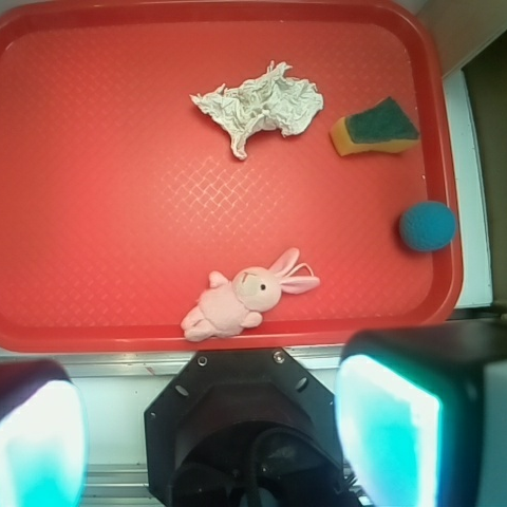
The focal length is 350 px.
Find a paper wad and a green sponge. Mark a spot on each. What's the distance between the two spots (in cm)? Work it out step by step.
Paper wad: pixel (260, 102), depth ~ 27.0 cm
Green sponge: pixel (375, 128), depth ~ 27.0 cm
Difference in the image plane ~ 9.3 cm
Depth difference = 27.0 - 27.0 = 0.0 cm
Distance = sqrt(difference in the image plane**2 + depth difference**2) = sqrt(9.3**2 + 0.0**2) = 9.3 cm
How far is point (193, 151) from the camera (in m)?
0.289
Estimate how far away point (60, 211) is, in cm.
28.4
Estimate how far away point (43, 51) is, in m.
0.293
